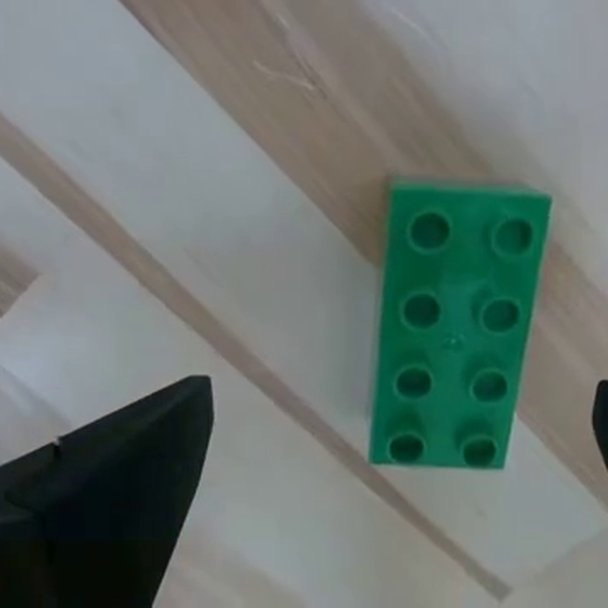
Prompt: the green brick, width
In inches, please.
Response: 1.2 inches

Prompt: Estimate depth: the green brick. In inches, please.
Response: 4.4 inches

